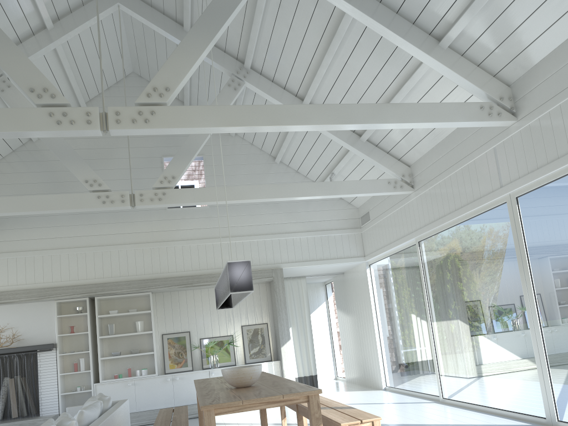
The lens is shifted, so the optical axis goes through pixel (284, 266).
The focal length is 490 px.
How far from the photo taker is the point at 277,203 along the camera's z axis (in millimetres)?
9197

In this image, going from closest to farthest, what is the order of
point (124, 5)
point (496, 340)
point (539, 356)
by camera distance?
point (539, 356) < point (496, 340) < point (124, 5)

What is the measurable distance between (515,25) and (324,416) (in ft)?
12.8

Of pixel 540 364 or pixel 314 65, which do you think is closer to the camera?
pixel 540 364

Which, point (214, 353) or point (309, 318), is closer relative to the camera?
point (214, 353)

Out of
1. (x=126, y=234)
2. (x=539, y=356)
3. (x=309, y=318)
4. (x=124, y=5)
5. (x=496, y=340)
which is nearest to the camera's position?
(x=539, y=356)

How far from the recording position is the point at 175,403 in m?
8.33

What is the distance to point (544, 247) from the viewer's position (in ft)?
15.8

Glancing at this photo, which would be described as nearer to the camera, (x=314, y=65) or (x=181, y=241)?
(x=314, y=65)

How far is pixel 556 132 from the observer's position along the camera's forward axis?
177 inches

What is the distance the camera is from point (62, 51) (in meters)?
7.08

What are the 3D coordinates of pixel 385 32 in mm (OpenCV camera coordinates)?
(1023, -2353, 4913)

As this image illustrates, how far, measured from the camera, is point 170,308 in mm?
8849

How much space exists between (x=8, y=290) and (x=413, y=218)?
6605 millimetres

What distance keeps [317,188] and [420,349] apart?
298 cm

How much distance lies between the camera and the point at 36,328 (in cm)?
814

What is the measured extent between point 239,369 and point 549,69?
3.97 meters

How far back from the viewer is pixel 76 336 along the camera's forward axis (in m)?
8.51

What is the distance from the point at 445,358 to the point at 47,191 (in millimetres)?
7013

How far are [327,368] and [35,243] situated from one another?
23.3 feet

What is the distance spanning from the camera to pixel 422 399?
7.45 m

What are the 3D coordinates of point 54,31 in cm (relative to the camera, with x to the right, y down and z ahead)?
(-308, -316, 656)

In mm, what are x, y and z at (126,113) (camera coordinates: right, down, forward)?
(-1357, -1313, 4205)
